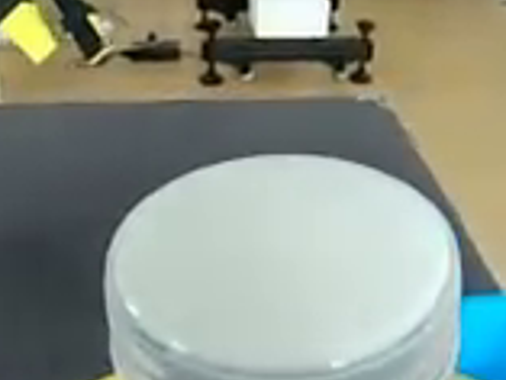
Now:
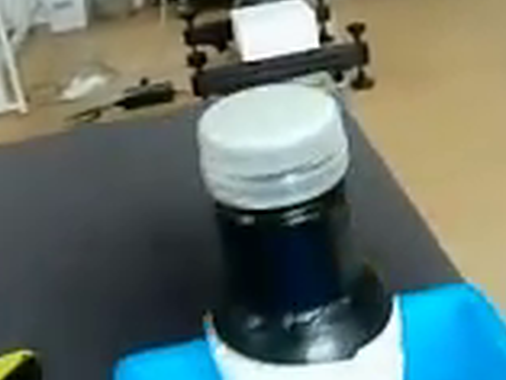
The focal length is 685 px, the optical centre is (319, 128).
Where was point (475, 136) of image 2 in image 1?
[459, 149]
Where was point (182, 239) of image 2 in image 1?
hidden
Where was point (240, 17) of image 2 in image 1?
out of view
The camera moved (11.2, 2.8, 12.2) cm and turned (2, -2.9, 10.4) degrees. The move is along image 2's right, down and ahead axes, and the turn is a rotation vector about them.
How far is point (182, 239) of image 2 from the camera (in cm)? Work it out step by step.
In image 1: hidden, so can't triangulate
Depth: about 49.5 cm
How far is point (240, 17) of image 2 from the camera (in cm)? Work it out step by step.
In image 1: out of view, so can't triangulate
Depth: about 250.9 cm
